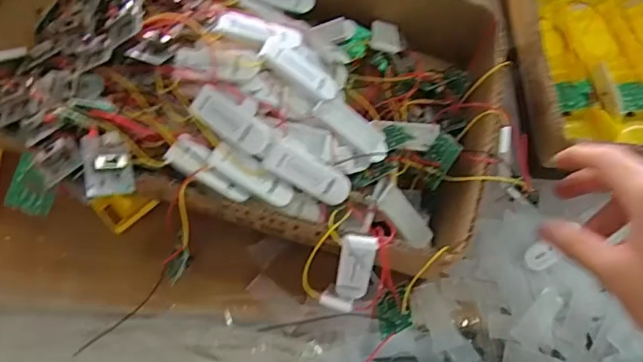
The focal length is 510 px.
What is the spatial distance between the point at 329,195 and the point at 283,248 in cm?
9.0

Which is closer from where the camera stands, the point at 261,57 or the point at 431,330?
the point at 261,57

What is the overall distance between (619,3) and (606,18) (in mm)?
20

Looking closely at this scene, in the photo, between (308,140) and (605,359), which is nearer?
(308,140)

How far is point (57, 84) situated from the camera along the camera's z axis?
1.070ft

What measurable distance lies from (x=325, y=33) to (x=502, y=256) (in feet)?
0.733

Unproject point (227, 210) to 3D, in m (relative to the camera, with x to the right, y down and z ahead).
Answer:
(-0.058, 0.018, 0.314)

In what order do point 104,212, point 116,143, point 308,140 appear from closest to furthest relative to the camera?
point 116,143 < point 308,140 < point 104,212

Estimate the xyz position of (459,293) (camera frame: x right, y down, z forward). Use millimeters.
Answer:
(102, 83, 381)

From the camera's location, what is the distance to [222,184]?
0.320 m

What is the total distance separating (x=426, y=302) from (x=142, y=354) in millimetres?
205

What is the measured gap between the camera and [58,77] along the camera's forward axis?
0.331 m

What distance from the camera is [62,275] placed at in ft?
1.261

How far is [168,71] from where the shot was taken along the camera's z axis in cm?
33.3

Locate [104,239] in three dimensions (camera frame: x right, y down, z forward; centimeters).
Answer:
(-17.3, 4.7, 40.2)

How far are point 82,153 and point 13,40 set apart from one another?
0.234 metres

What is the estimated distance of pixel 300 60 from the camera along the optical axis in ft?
1.130

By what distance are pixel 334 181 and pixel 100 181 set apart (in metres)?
0.142

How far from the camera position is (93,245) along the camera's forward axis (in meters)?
0.400

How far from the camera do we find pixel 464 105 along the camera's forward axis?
0.387 metres

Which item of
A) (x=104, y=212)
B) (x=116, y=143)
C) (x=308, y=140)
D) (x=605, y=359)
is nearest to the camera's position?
(x=116, y=143)

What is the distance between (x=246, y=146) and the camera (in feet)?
1.029

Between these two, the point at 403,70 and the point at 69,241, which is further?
the point at 403,70
